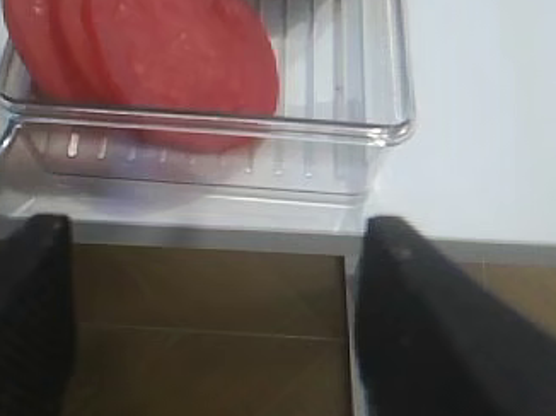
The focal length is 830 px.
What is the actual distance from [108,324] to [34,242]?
1003 mm

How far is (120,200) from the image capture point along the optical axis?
0.293 m

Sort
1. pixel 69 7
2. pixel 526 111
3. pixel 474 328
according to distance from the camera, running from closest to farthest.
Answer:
pixel 474 328 < pixel 69 7 < pixel 526 111

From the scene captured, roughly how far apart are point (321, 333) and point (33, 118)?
0.861 metres

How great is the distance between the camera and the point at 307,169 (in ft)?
0.984

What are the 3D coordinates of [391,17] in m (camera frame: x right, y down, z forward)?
(0.045, -0.075, 0.328)

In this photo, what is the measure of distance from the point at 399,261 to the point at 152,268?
1028 millimetres

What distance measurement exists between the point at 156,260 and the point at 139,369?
5.59 inches

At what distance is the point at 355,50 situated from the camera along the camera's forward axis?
1.083 feet

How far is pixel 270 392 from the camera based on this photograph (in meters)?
1.053

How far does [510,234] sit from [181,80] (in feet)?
0.416

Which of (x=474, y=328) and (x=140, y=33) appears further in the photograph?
(x=140, y=33)

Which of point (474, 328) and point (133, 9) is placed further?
point (133, 9)

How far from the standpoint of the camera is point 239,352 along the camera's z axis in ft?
3.525

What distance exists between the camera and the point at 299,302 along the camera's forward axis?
1.105 metres

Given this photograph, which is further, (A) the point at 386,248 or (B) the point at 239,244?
(B) the point at 239,244

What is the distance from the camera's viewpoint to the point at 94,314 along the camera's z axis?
3.564 feet

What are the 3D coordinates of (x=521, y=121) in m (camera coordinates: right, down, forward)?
(0.092, -0.033, 0.324)

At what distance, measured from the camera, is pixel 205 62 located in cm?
28.7

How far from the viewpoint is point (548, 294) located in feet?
3.699

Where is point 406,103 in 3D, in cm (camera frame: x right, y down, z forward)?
(4.3, -3.5, 27.7)

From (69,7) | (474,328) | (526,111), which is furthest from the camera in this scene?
(526,111)

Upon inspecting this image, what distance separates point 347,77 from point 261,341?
0.787 metres
